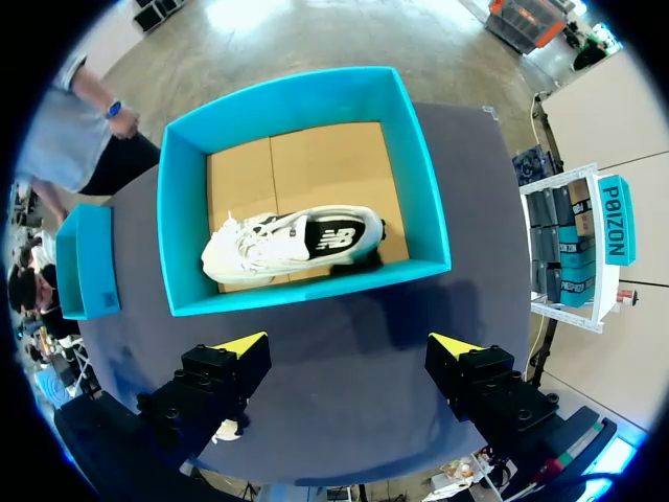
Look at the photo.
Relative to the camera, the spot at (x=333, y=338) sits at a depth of 374 mm.
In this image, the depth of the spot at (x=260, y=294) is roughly 275 mm.
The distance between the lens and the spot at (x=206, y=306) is 230 mm.
